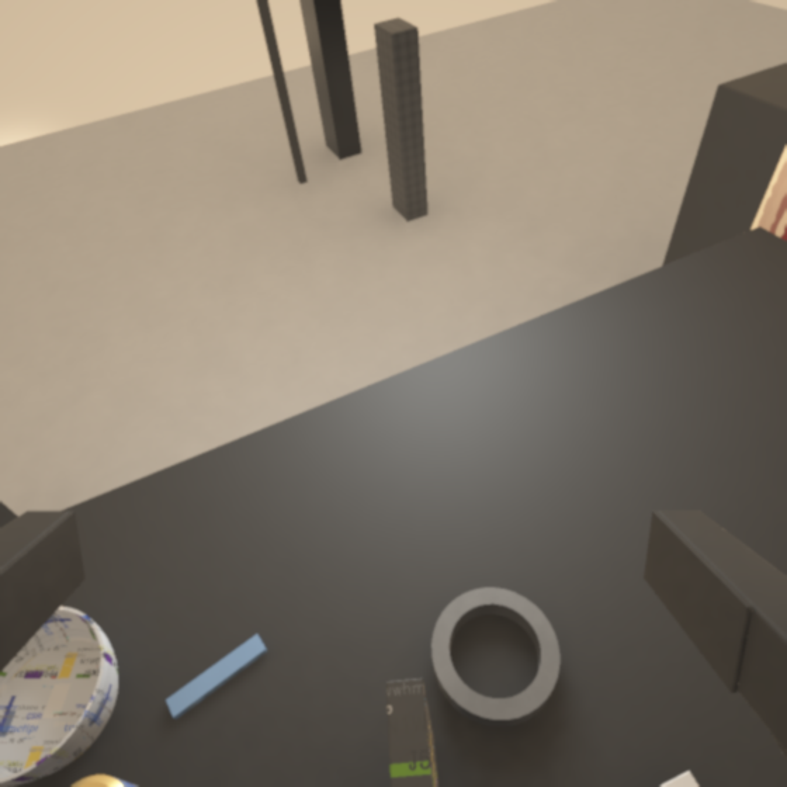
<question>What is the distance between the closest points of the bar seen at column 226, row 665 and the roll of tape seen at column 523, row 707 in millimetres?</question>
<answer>150 millimetres.</answer>
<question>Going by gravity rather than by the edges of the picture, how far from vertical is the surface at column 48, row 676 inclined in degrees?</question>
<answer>90 degrees.</answer>
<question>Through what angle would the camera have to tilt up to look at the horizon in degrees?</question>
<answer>48 degrees.</answer>
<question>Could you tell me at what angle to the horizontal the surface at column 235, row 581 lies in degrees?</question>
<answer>0 degrees.</answer>
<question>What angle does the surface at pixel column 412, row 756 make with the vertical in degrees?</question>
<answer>90 degrees.</answer>
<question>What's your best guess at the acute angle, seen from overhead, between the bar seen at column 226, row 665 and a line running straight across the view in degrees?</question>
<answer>37 degrees.</answer>
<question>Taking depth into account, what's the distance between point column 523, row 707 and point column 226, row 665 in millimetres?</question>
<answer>256 millimetres.</answer>
